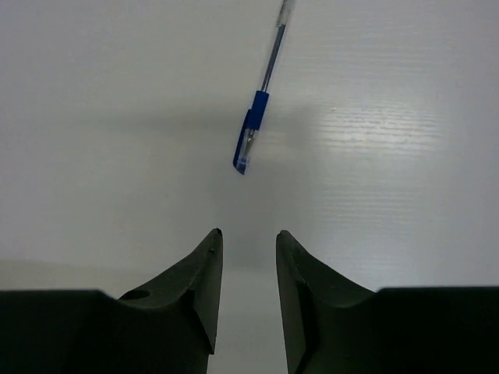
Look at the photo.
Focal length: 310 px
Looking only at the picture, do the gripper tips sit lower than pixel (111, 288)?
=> no
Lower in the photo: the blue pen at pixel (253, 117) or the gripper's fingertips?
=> the gripper's fingertips
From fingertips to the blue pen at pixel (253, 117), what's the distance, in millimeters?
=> about 117 mm
